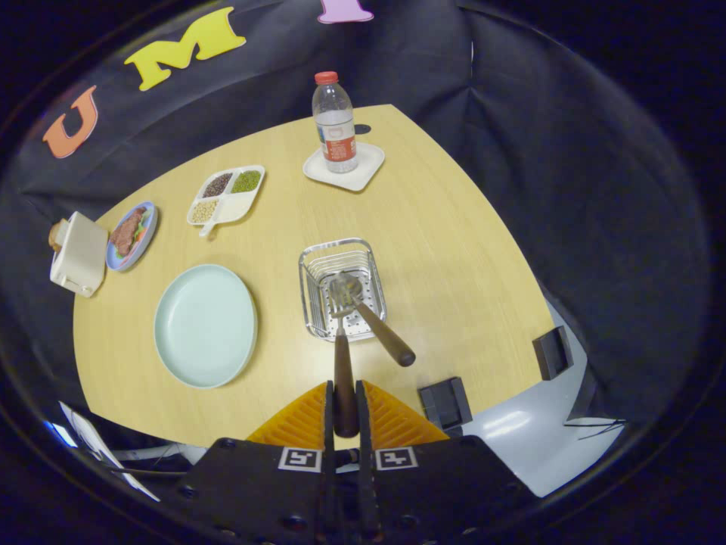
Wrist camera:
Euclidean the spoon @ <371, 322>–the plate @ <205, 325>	28 cm.
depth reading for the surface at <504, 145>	62 cm.
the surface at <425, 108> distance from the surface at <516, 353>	92 cm.
